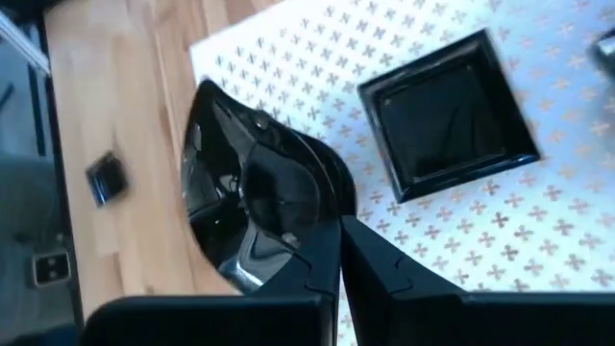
Can the hand, opened 6 inches, get around the small square dish at (447, 114)? True or false?

true

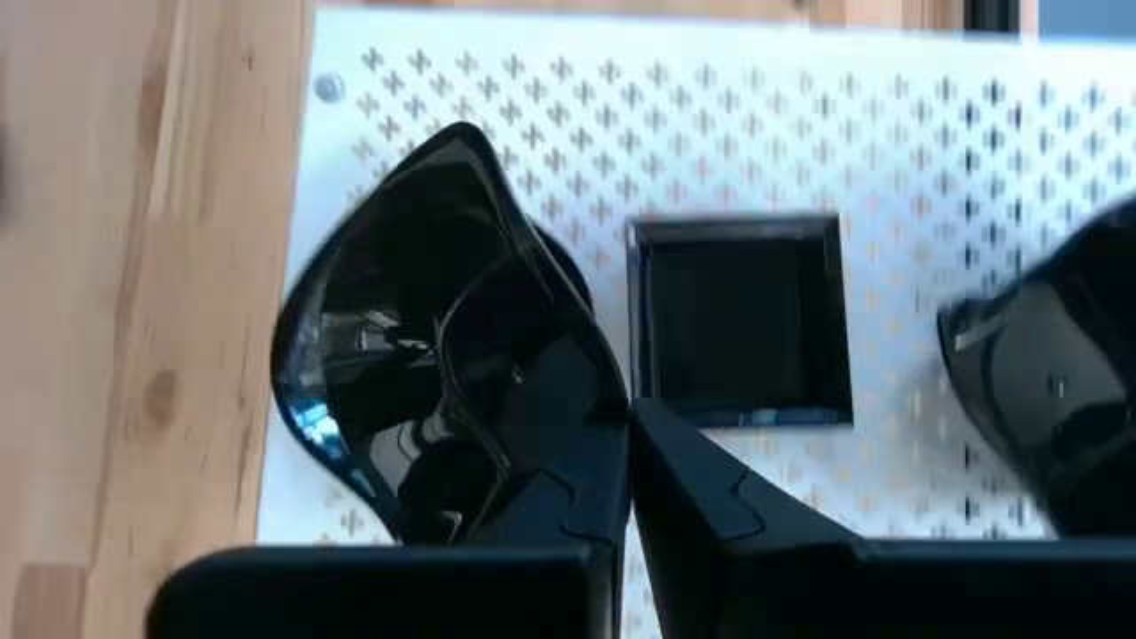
Can the hand, opened 1 inch, get around the square black plate at (737, 320)? True or false?

false

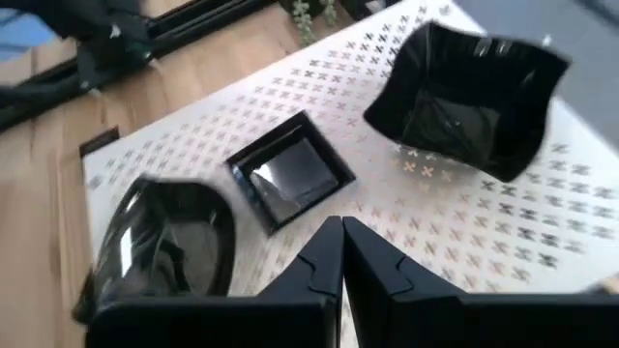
Can the hand, opened 5.2 inches, get around the deep square bowl at (465, 87)? True or false?

true

